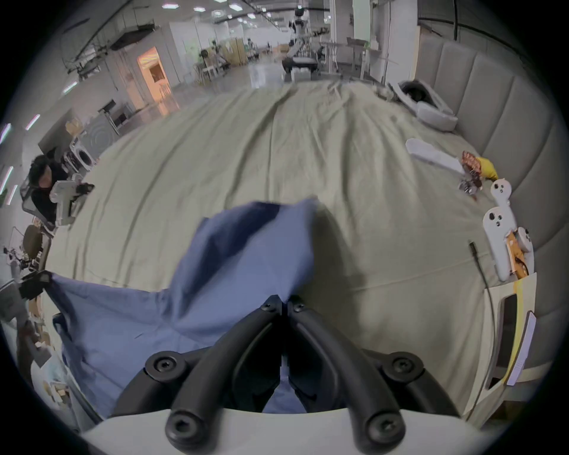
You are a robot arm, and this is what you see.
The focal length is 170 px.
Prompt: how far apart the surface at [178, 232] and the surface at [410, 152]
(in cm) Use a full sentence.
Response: A straight line from the surface at [178, 232] to the surface at [410, 152] would be 41.2cm long.

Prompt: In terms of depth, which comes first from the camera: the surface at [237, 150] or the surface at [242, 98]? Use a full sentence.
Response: Depth-wise, of the surface at [237, 150] and the surface at [242, 98], the nearer is the surface at [237, 150].

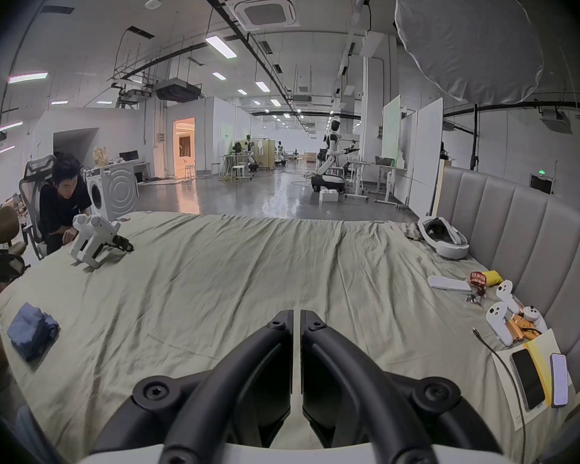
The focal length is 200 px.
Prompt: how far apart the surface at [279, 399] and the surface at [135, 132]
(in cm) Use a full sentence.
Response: A straight line from the surface at [279, 399] to the surface at [135, 132] would be 842.7cm long.

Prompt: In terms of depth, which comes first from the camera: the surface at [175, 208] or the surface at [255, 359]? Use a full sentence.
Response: Depth-wise, of the surface at [175, 208] and the surface at [255, 359], the nearer is the surface at [255, 359].

